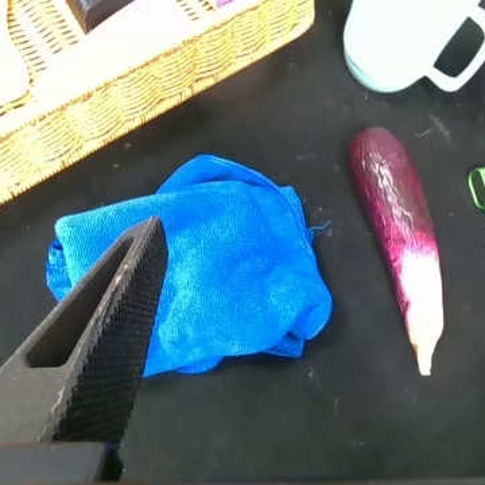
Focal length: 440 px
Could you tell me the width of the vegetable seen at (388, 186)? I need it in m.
The vegetable seen at (388, 186): about 0.03 m.

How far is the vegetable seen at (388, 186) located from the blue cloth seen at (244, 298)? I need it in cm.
It comes to 12 cm.

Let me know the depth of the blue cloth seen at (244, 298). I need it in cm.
Its depth is about 25 cm.

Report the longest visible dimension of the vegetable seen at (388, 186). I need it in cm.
15 cm, roughly.

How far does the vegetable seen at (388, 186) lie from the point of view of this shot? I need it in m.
Approximately 0.29 m.

